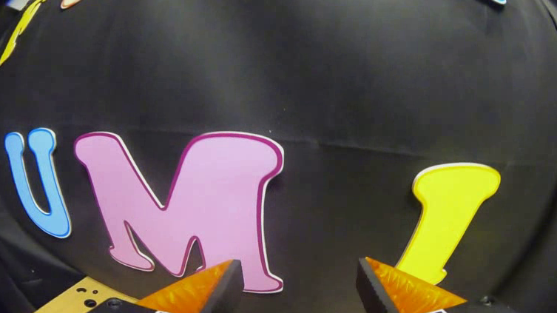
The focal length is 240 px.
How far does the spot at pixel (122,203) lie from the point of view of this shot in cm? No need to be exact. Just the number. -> 31
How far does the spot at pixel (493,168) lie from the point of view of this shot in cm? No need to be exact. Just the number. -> 24
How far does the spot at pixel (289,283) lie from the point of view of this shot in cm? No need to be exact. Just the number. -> 33
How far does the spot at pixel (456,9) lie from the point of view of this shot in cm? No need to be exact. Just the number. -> 20
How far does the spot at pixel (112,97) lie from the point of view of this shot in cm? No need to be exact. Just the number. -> 27
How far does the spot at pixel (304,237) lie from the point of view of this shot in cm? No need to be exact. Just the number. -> 30
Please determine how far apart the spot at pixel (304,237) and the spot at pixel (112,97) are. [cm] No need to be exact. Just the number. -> 35
